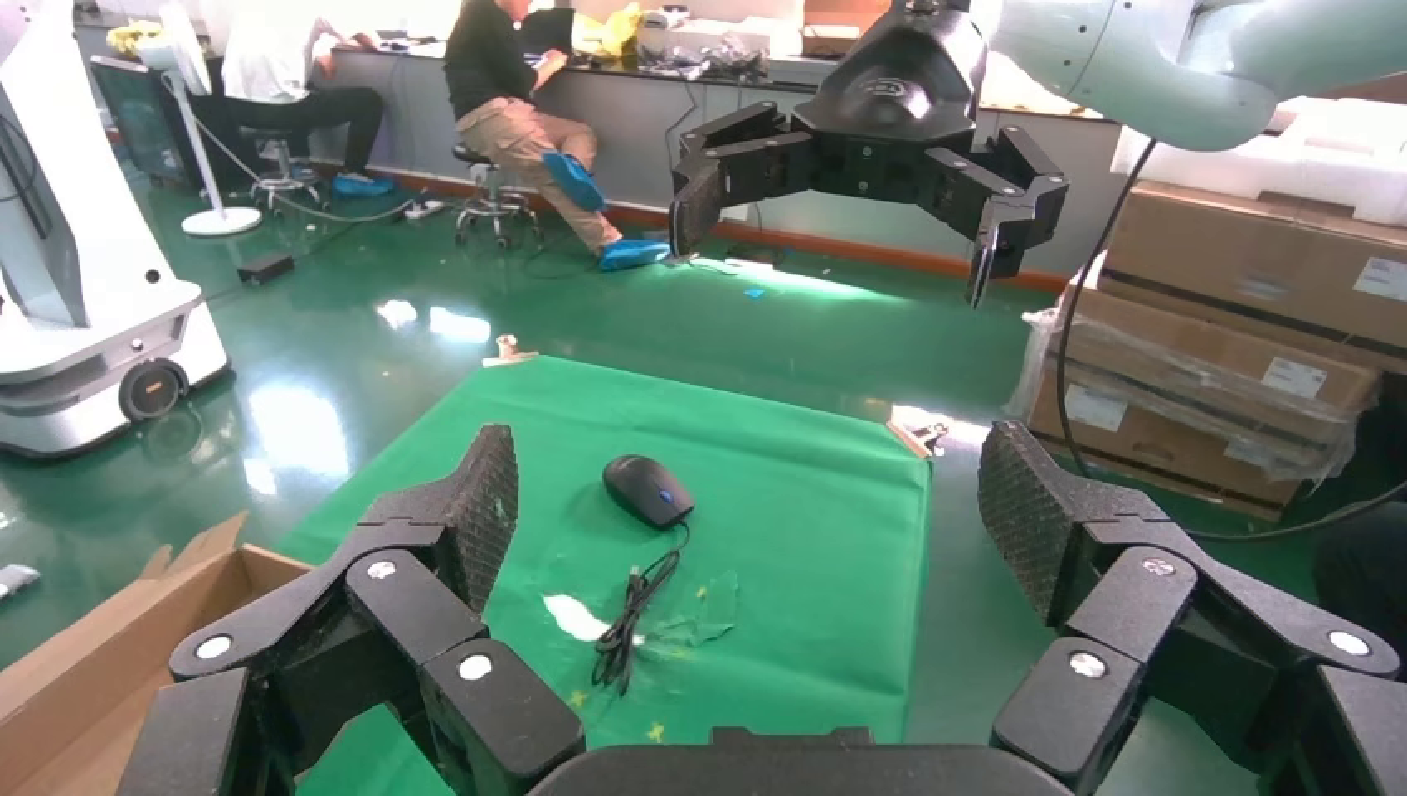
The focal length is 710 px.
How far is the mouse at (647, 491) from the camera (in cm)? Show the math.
Real size ≈ 8.5 cm
Endpoints: (615, 459), (678, 521)
Size in pixels = √((678 - 615)² + (521 - 459)²) = 88 px
Distance from the camera = focal length × real size / size in pixels = 710 × 8.5 / 88 = 68.6 cm
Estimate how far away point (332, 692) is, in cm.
10.0
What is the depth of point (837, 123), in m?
0.297
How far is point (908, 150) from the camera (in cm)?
28.9
